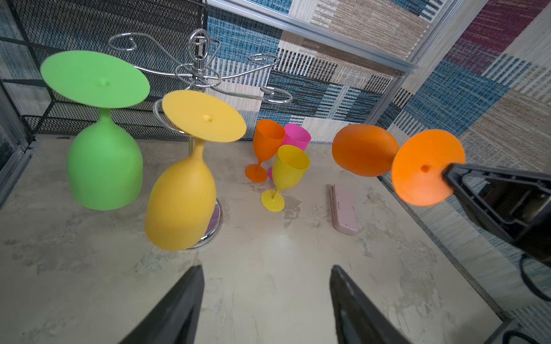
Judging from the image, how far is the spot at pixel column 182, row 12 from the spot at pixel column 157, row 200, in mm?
415mm
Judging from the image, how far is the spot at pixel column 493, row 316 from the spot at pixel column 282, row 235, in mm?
646mm
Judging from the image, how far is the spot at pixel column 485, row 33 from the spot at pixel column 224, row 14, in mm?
773mm
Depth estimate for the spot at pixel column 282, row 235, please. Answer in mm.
503mm
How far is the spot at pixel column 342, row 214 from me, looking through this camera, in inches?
23.0in
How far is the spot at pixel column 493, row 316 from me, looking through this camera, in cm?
54.6cm
